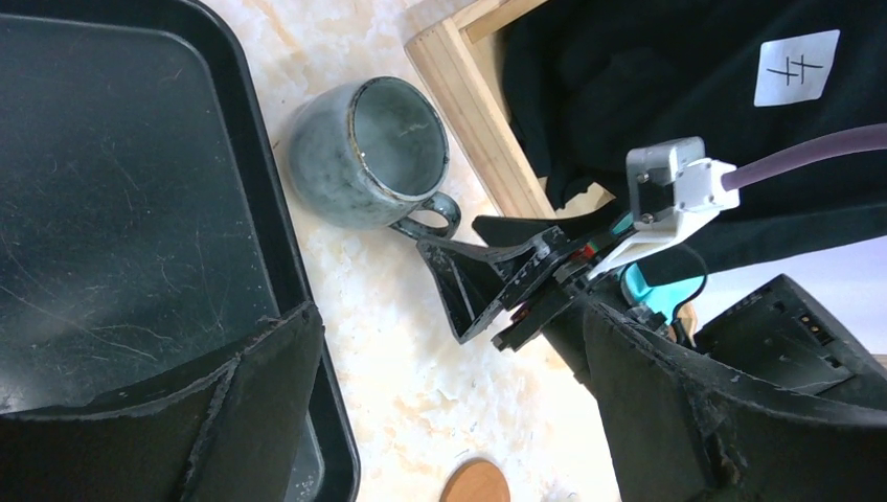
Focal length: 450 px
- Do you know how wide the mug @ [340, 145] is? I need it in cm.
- ~10.3 centimetres
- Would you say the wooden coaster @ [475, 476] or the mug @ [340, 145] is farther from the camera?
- The wooden coaster
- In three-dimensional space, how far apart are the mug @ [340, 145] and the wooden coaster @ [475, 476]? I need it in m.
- ~0.308 metres
